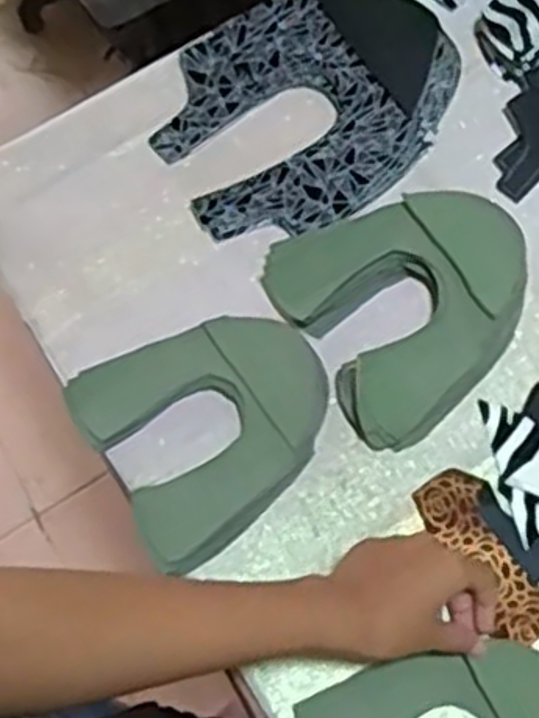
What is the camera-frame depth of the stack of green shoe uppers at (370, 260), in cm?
71.0
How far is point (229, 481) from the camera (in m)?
0.675
